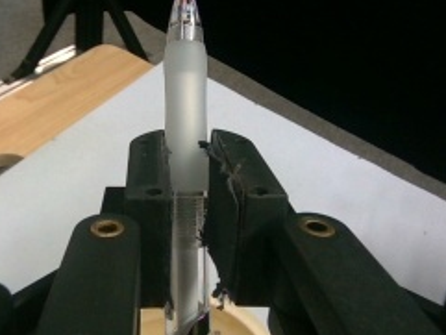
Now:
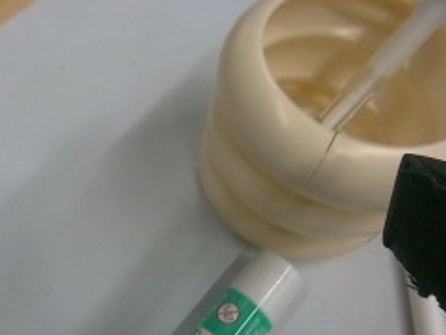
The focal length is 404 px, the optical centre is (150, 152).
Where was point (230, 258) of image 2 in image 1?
out of view
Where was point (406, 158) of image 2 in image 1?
on the gripper
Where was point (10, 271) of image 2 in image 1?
out of view
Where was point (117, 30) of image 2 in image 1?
[9, 258]
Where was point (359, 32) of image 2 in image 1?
hidden
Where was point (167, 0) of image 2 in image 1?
[61, 224]
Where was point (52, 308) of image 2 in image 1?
out of view
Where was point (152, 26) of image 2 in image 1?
[44, 254]
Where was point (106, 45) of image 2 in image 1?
out of view
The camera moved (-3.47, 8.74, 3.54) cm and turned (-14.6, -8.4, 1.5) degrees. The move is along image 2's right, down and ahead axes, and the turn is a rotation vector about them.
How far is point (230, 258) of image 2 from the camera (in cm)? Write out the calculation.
In image 1: out of view, so can't triangulate
Estimated depth ≈ 20.7 cm
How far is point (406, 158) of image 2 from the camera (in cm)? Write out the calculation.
In image 1: it moves with the camera, so can't triangulate
Estimated depth ≈ 8.4 cm
